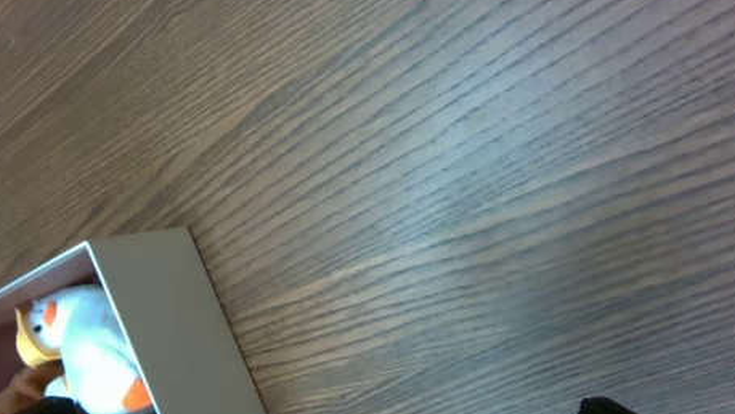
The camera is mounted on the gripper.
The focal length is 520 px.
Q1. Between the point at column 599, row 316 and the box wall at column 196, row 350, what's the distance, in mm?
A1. approx. 229 mm

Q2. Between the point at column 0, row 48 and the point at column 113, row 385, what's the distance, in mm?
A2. approx. 291 mm

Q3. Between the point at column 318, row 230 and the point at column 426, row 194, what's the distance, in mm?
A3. approx. 70 mm

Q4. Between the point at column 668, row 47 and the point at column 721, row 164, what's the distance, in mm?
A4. approx. 62 mm

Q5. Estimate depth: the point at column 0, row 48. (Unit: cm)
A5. approx. 39.4 cm

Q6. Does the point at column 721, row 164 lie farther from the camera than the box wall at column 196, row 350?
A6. no

